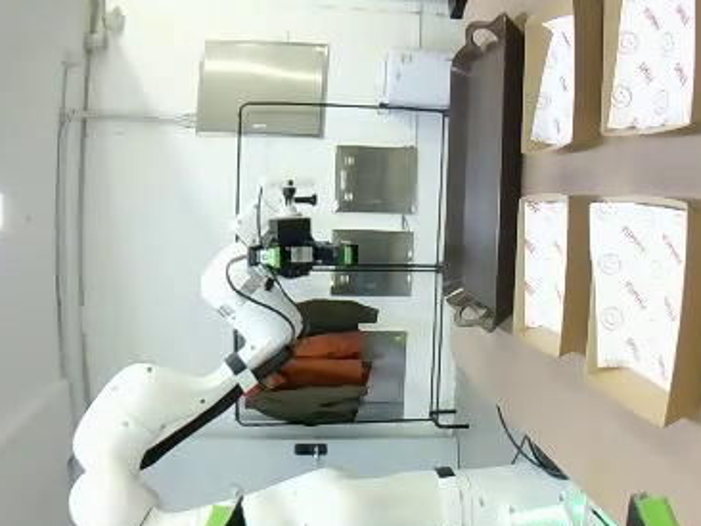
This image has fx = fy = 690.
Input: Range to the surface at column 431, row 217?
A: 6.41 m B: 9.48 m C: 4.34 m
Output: C
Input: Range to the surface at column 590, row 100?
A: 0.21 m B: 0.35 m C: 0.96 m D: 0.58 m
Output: D
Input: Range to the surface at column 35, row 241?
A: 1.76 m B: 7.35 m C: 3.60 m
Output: C
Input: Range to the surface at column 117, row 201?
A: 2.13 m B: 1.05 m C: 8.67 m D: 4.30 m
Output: D
